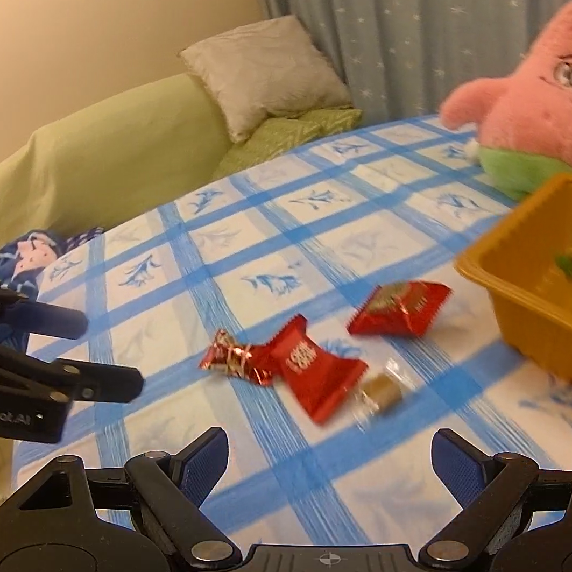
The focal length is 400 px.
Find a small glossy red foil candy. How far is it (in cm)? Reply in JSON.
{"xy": [403, 309], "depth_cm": 25.8}
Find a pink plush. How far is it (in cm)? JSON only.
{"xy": [546, 108], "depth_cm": 30.0}
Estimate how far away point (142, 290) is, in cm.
38.2
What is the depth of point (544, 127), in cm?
30.6
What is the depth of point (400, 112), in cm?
103.4
